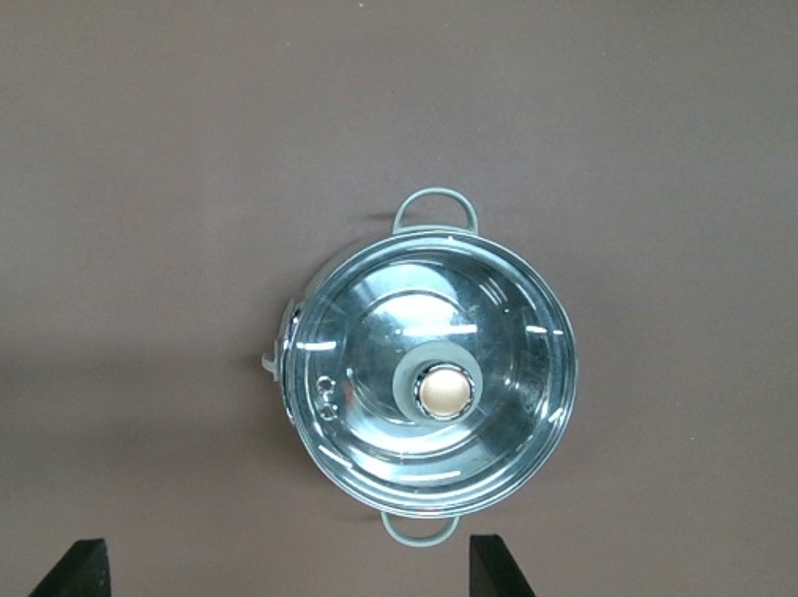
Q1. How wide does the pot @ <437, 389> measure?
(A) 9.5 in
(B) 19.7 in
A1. (A)

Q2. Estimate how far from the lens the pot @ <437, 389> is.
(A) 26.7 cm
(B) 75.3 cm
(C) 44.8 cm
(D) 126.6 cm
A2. (C)

